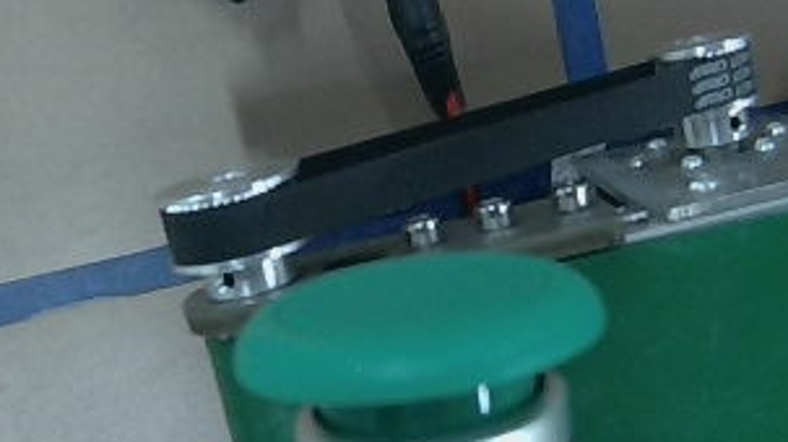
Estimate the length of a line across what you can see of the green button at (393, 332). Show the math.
True size ≈ 3.7 cm
Endpoints: (245, 332), (602, 332)
Size in the image = 602 − 245 = 357 px
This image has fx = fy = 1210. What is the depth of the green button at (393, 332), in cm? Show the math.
Distance from the camera = focal length × true size / size in the image = 1210 × 3.7 / 357 = 12.5 cm
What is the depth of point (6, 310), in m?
0.287
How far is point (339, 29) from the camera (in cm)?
27.8
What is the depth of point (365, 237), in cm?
23.4
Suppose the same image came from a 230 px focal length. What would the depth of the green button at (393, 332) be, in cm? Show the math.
Distance from the camera = focal length × true size / size in the image = 230 × 3.7 / 357 = 2.4 cm
